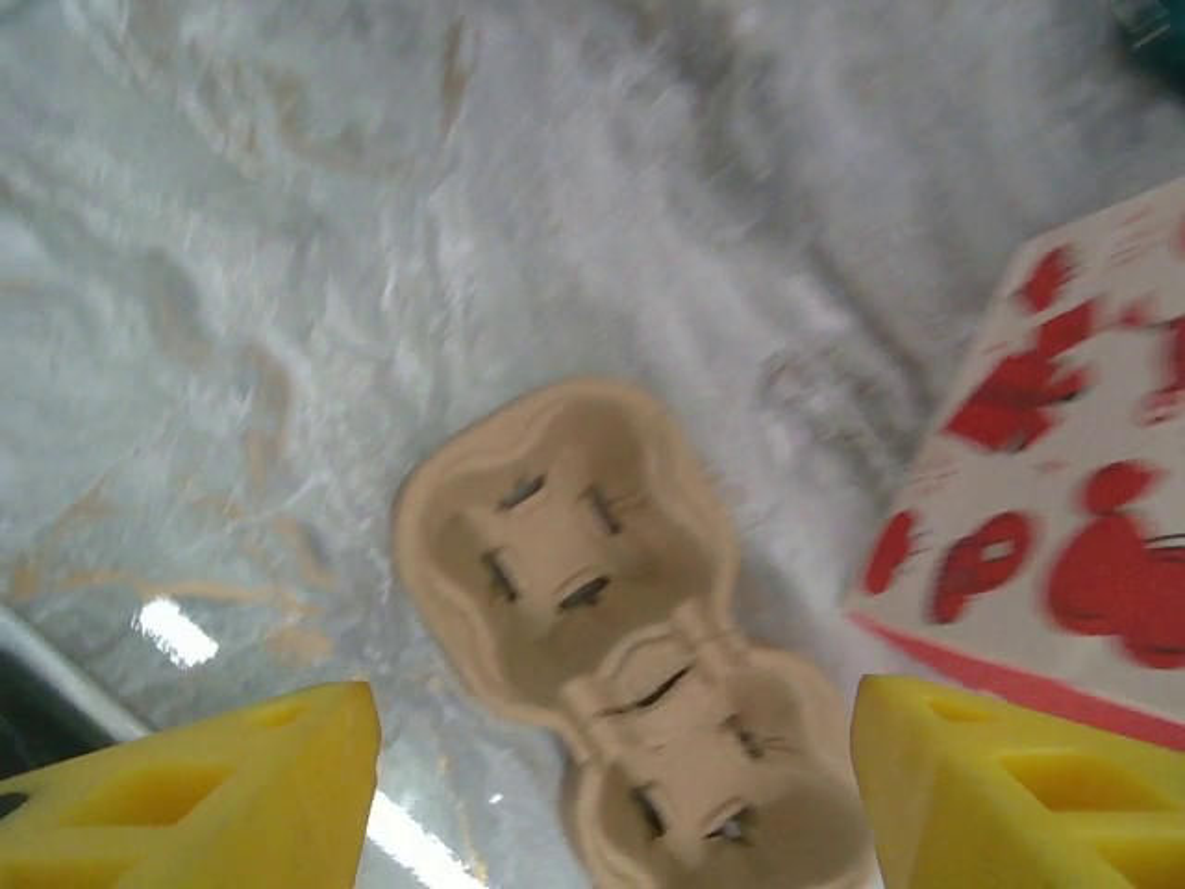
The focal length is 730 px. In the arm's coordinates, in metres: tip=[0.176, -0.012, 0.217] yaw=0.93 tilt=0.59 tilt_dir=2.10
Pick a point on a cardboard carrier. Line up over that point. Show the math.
Cardboard carrier: pixel (556, 556)
Spot straight below the gripper: (490, 587)
Error right in the picture ≈ 0.026 m
Error up in the picture ≈ 0.010 m
Picture right, in the arm's axes = (cos(yaw), sin(yaw)) = (cos(0.93), sin(0.93)) = (0.598, 0.802)
Picture up, in the arm's axes = (-sin(yaw), cos(yaw)) = (-0.802, 0.598)
Move = error right × picture right + error up × picture up = 0.026 × (0.598, 0.802) + 0.010 × (-0.802, 0.598) = (0.008, 0.027) m
Goal = tip + move = (0.176, -0.012) + (0.008, 0.027) = (0.184, 0.015) m
Distance to move = √(0.008² + 0.027²) = 0.028 m
Lined up before moving (within 0.02 m)? 0.028 ≥ 0.02, so no
